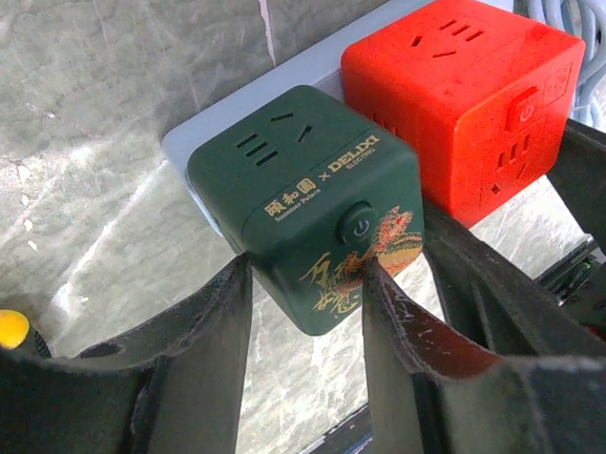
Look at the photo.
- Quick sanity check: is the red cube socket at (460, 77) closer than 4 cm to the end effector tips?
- No.
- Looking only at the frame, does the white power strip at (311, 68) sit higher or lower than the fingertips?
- Higher.
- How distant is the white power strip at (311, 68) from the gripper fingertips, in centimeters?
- 7.8 cm.
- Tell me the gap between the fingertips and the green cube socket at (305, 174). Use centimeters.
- 3.5 cm.
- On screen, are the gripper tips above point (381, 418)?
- Yes.
